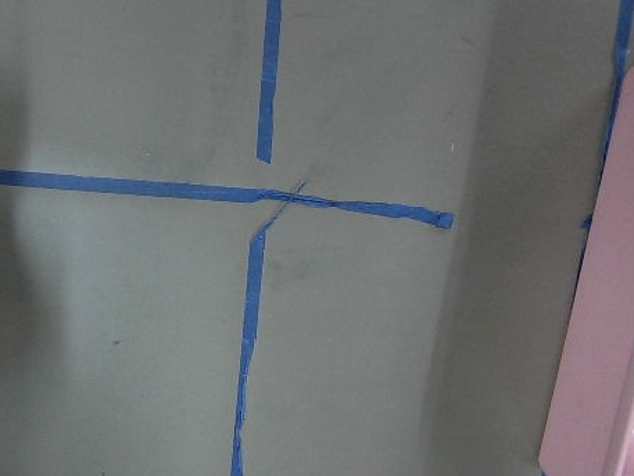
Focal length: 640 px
The z-distance from the camera to the surface at (89, 433) is 441 millimeters.
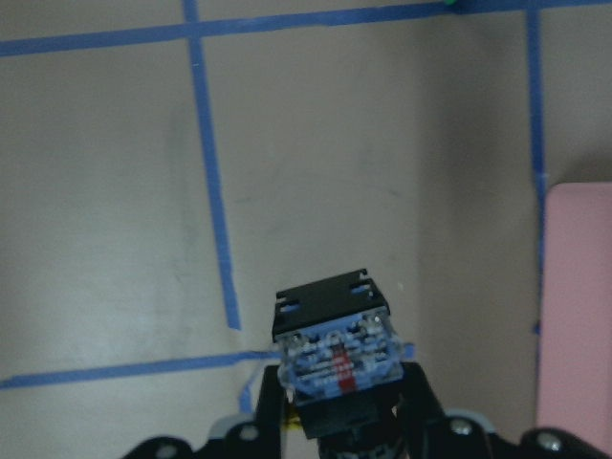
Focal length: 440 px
The z-distance from the camera to the surface at (400, 423) is 139 millimeters.
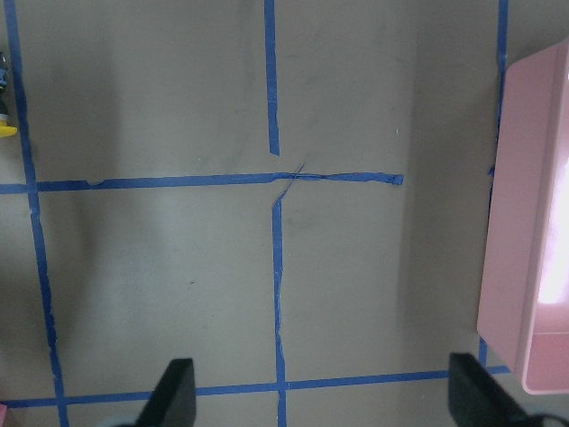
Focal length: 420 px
The z-distance from the camera to the surface at (21, 354) is 445 millimeters.
